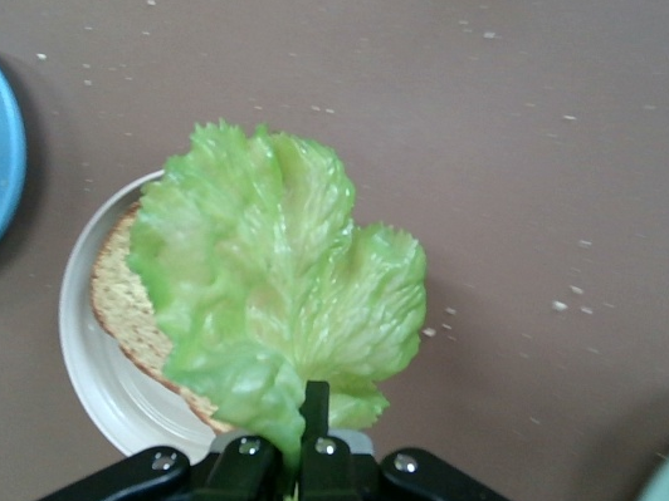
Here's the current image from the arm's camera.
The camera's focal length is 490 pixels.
Question: Does the gap between the lens and the spot at (54, 337) exceed 0.2 meters? (yes/no)
Answer: yes

Question: distance from the lettuce leaf seen at (274, 290) to the spot at (550, 231)?
Answer: 0.198 meters

Question: Hey, which is nearer the camera, the lettuce leaf seen at (274, 290) or the spot at (135, 350)?
Answer: the lettuce leaf seen at (274, 290)

Question: i need the depth for the spot at (550, 231)
Answer: 0.279 meters

